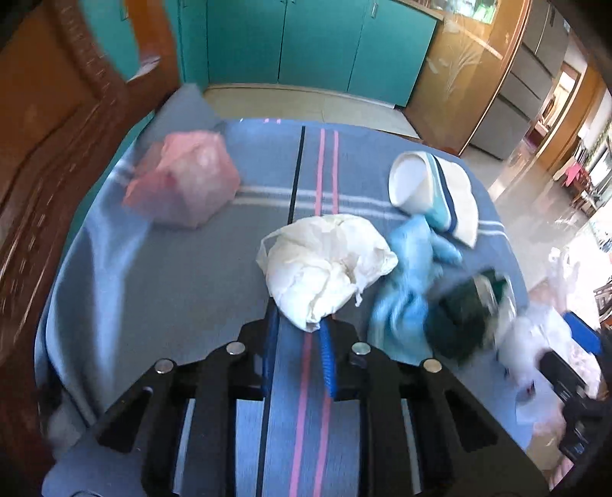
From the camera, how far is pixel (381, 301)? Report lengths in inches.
Depth: 5.3 inches.
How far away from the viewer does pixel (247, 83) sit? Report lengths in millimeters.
1168 millimeters from the camera.
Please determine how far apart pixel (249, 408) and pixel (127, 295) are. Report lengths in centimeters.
That's roughly 11.4 centimeters.
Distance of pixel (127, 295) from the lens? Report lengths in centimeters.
It's about 13.5 centimeters away.
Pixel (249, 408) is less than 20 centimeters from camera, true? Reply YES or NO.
YES
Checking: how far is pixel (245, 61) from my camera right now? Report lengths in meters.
1.029 meters from the camera.
